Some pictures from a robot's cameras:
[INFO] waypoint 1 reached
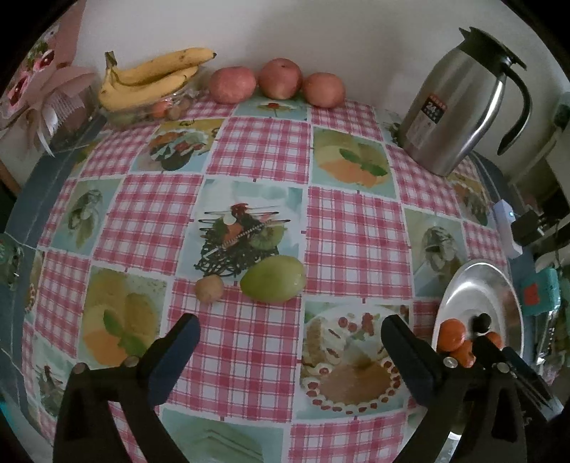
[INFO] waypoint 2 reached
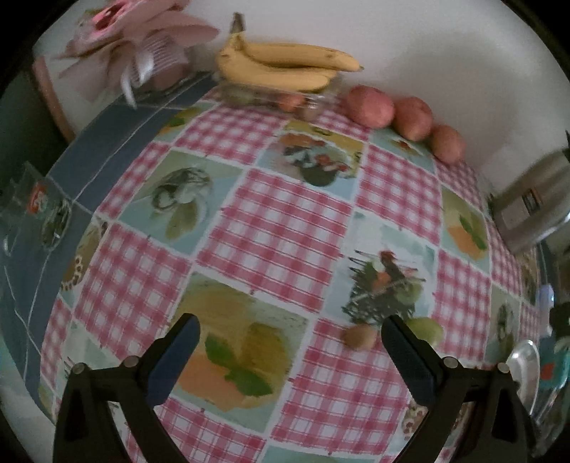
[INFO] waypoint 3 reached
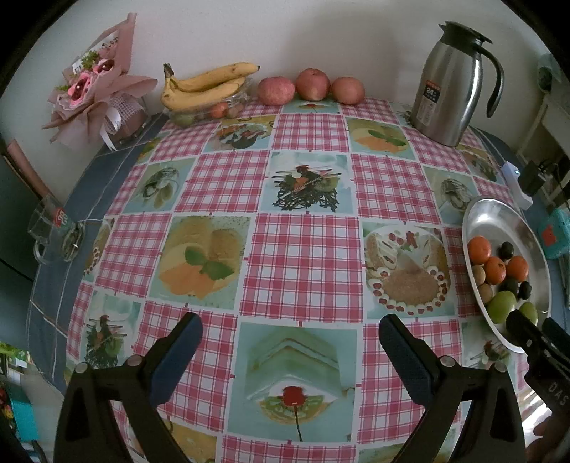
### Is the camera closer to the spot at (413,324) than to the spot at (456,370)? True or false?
false

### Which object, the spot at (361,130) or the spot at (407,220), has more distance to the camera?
the spot at (361,130)

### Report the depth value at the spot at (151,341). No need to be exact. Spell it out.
nineteen centimetres

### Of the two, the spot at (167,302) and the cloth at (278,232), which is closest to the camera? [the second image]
the spot at (167,302)

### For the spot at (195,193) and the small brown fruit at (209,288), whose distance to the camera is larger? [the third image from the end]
the spot at (195,193)

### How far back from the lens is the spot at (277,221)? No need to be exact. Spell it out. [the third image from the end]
twenty-two centimetres

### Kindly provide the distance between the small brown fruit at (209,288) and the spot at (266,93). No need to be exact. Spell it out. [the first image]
thirty-two centimetres

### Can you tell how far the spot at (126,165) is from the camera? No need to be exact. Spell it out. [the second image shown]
twenty-two centimetres

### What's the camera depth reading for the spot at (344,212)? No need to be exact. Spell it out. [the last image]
twenty-five centimetres

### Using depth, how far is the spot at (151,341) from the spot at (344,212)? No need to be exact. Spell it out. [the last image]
twenty-six centimetres

